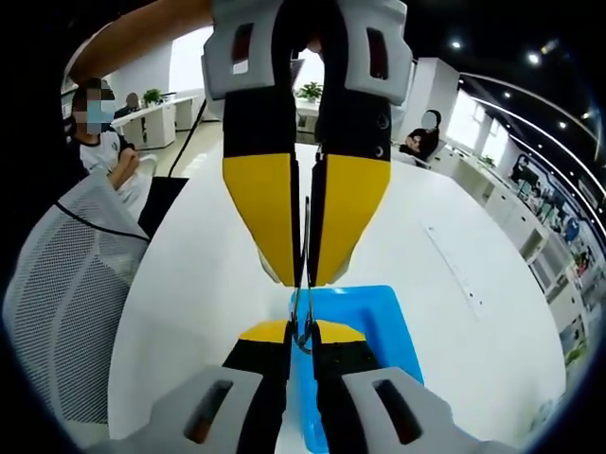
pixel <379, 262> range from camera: 32.3 centimeters
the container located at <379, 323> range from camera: 22.2 centimeters
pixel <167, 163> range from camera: 206.3 centimeters
